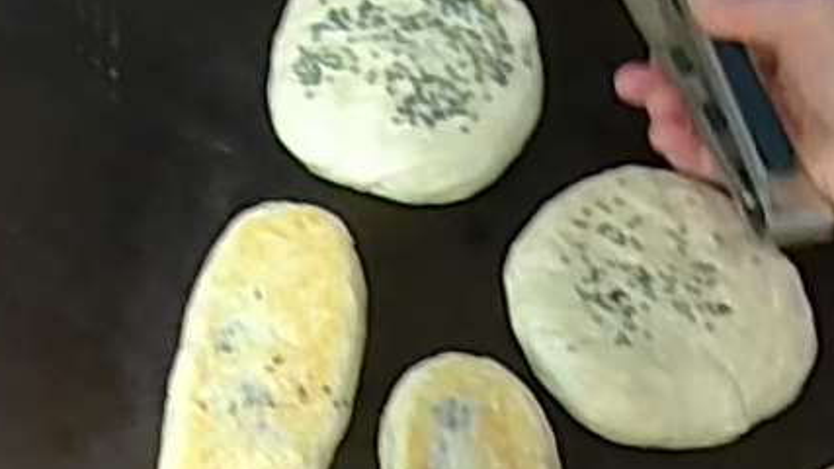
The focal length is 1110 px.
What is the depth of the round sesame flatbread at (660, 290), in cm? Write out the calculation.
Edges: (506, 309), (813, 309)
Physical span ≈ 12.6 cm
Span in the image = 813 - 506 = 307 px
Distance from the camera = focal length · physical span / span in the image = 1110 · 12.6 / 307 = 45.6 cm
